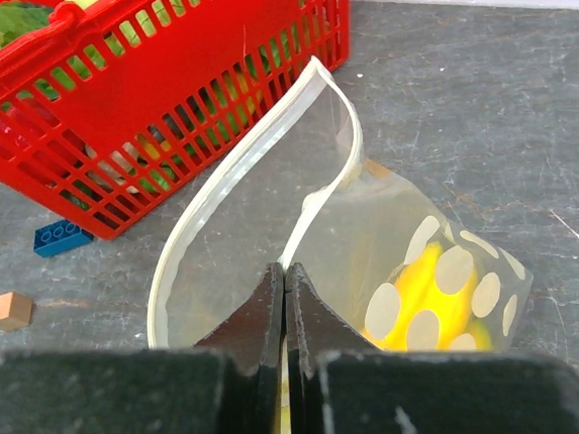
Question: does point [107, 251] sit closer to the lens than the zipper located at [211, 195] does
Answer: no

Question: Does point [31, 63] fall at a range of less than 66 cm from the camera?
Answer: yes

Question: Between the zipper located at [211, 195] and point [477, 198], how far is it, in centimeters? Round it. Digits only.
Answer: 30

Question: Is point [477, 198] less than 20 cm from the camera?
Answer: no

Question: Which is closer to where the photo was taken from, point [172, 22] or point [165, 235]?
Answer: point [172, 22]

